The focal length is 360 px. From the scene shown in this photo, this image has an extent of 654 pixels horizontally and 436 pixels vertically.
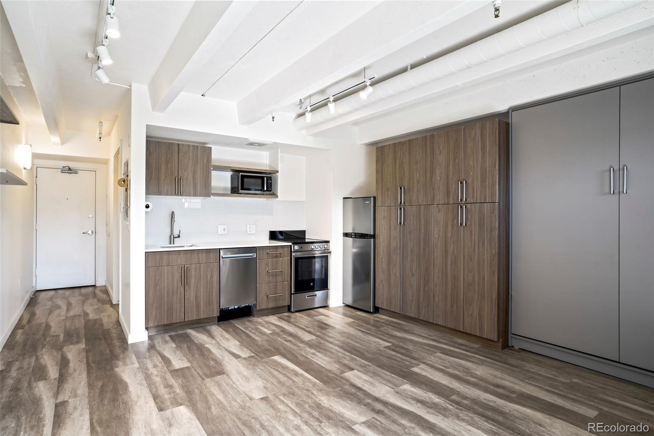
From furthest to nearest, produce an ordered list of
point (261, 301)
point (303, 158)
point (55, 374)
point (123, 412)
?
1. point (303, 158)
2. point (261, 301)
3. point (55, 374)
4. point (123, 412)

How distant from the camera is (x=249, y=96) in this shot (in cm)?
409

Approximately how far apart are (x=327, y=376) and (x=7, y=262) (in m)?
3.63

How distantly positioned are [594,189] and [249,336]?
11.6 ft

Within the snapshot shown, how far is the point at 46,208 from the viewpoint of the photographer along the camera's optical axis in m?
6.28

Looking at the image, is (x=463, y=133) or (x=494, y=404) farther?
(x=463, y=133)

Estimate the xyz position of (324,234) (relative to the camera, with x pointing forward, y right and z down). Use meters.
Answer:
(5.41, -0.03, 0.25)

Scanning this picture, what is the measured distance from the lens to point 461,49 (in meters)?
2.82

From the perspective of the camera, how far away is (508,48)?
102 inches

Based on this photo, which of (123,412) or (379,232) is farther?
(379,232)

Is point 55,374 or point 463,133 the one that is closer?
point 55,374

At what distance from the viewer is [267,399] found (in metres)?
2.59

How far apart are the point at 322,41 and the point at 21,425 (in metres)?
3.35

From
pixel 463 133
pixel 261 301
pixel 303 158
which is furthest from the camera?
pixel 303 158

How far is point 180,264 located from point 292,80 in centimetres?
237

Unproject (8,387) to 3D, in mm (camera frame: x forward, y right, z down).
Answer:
(2740, -2406, 1279)

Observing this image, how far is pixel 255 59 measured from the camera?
3215 millimetres

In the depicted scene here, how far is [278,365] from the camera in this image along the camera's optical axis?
3.19 metres

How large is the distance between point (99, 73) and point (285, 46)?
4.76ft

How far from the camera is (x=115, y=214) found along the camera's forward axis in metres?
5.49

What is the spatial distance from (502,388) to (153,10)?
3674mm

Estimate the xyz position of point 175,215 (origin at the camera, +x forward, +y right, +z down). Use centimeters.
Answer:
(487, -203, -3)

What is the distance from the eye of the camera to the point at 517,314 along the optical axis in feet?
11.6
